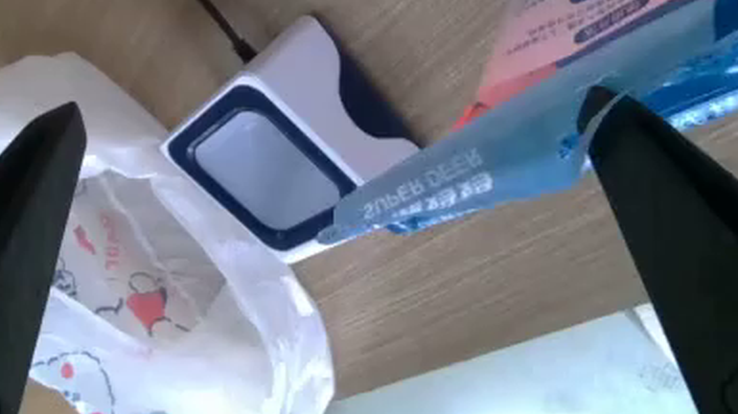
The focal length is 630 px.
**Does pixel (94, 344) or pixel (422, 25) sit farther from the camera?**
pixel (94, 344)

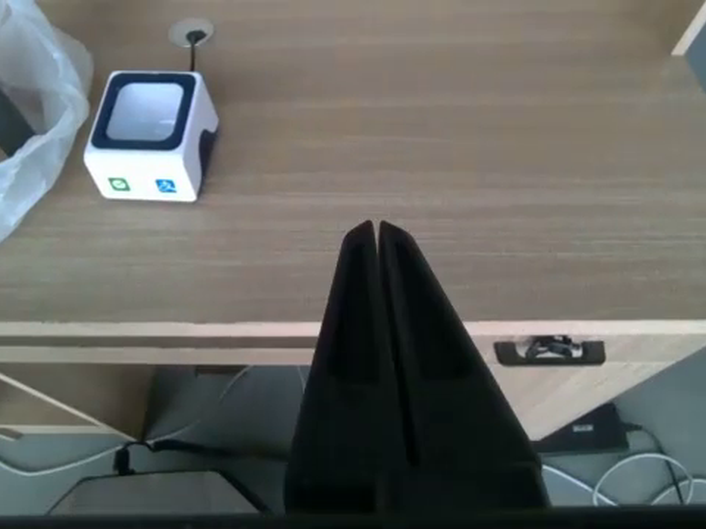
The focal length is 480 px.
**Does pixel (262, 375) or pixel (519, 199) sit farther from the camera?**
pixel (262, 375)

